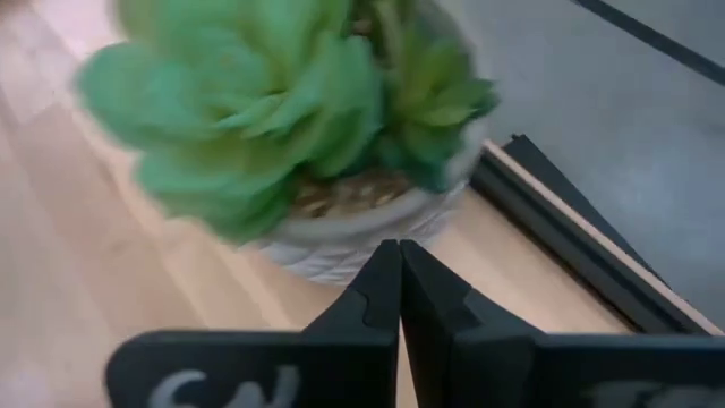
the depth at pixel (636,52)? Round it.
131 centimeters
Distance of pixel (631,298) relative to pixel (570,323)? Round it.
4 centimeters
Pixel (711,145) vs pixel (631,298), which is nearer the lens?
pixel (631,298)
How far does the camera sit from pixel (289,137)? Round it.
11 centimeters
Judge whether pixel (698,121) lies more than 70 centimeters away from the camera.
yes
